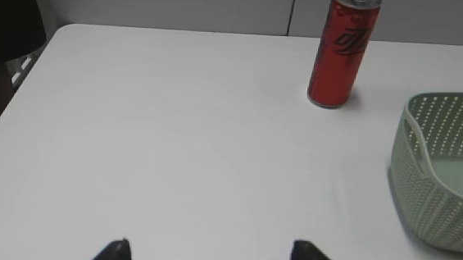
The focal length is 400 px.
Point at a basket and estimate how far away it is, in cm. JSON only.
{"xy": [415, 169], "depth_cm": 37.1}
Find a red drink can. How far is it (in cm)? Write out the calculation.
Location: (354, 5)
Edges: (322, 40), (363, 53)
Size in pixels = sqrt((363 - 322)^2 + (53 - 40)^2) = 43 px
True size: about 5.1 cm
Distance from the camera = focal length * true size / size in pixels = 400 * 5.1 / 43 = 47.4 cm
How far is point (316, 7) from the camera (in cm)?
62.3
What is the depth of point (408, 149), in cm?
38.7
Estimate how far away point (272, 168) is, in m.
0.461
